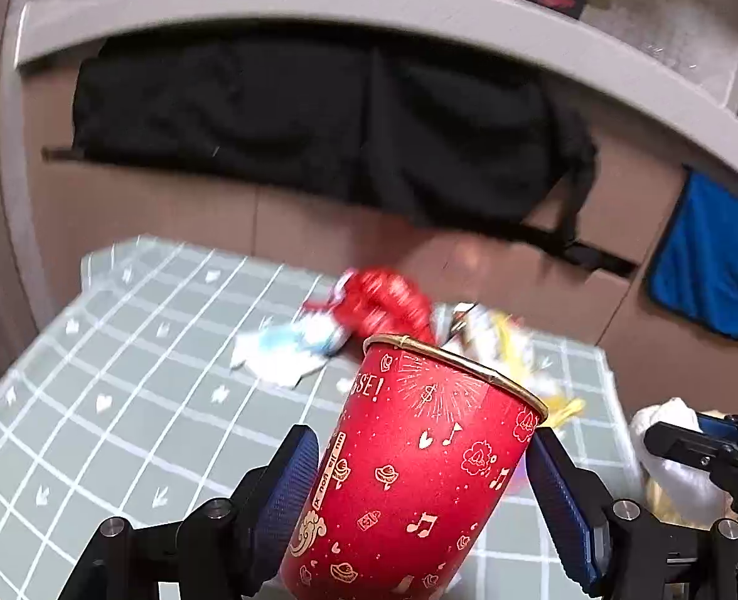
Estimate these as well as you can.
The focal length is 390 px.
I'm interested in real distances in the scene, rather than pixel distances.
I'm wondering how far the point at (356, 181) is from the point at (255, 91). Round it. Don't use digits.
Fourteen centimetres.
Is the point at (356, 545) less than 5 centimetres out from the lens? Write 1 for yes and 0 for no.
0
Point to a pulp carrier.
Not in the image.
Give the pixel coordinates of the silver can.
No silver can in this image.
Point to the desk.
(105, 439)
